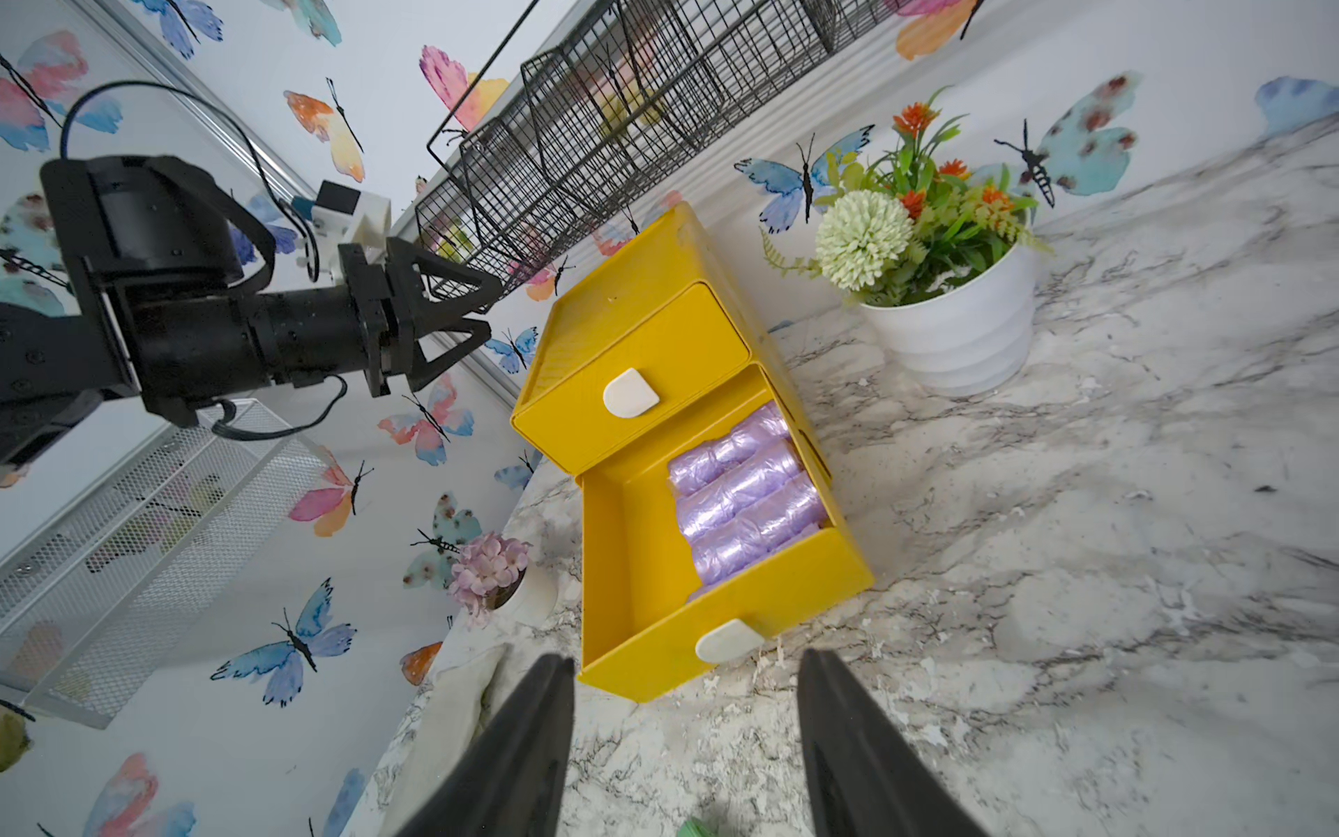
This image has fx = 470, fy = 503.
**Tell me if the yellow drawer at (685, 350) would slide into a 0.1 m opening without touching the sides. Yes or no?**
yes

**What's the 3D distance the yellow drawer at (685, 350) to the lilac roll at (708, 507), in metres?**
around 0.109 m

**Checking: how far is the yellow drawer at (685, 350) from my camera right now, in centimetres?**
around 34.2 cm

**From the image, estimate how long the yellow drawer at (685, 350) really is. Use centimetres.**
around 18.0 cm

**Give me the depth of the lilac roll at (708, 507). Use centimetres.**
around 34.8 cm

